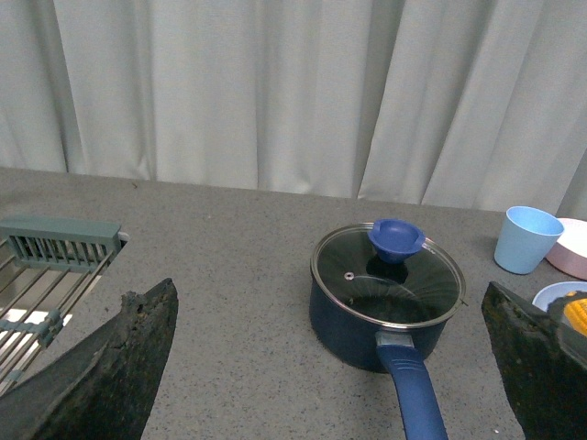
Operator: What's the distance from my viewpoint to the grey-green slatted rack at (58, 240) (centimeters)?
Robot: 58.7cm
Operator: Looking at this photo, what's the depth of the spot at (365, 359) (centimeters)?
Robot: 38.1cm
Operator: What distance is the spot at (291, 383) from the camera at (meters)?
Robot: 0.377m
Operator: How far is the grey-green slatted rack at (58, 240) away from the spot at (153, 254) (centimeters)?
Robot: 18.0cm
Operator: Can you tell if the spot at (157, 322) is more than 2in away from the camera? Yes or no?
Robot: Yes
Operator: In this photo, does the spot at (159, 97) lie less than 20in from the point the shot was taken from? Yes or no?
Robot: No
